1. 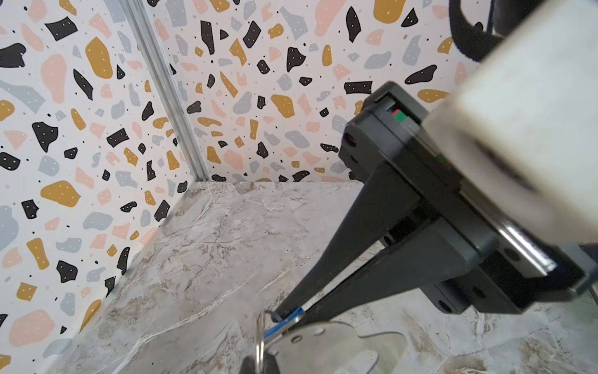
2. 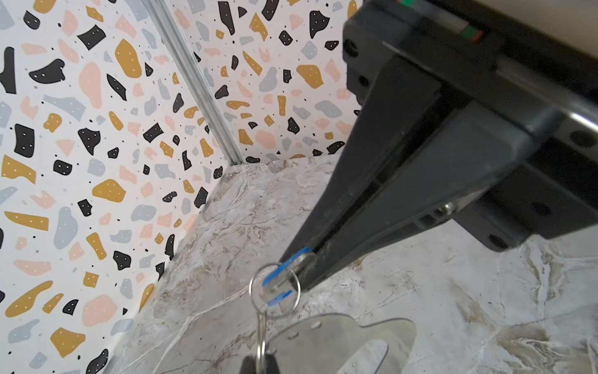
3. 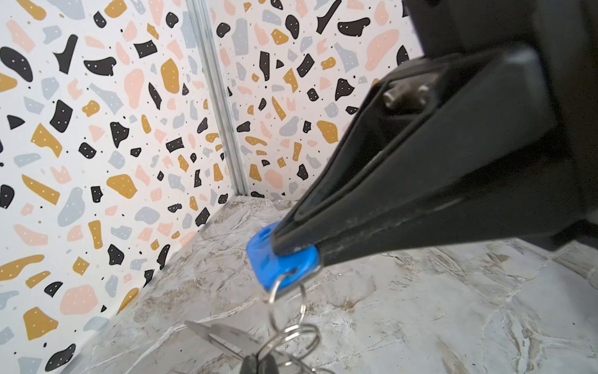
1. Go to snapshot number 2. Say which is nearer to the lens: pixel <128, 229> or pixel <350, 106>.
pixel <128, 229>
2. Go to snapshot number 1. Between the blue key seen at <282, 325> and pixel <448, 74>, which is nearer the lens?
the blue key seen at <282, 325>
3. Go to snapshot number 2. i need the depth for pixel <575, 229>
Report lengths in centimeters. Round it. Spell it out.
eleven centimetres
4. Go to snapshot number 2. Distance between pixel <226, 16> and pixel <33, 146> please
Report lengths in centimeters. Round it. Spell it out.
forty-three centimetres
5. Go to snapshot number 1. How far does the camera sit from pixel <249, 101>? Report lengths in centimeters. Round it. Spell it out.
sixty-six centimetres
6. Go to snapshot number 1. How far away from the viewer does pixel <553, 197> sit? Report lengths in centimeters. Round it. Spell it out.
five centimetres
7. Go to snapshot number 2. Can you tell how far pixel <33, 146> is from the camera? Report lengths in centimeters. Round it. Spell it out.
thirty-eight centimetres
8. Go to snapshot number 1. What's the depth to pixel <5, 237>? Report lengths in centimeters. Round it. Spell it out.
thirty-four centimetres
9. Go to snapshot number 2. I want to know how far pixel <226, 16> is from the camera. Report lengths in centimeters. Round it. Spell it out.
sixty centimetres
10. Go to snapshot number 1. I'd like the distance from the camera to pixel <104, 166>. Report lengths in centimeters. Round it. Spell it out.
fifty centimetres
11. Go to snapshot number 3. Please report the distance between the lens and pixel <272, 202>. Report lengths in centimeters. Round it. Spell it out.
seventy-four centimetres
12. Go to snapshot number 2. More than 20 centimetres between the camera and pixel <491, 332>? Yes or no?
yes
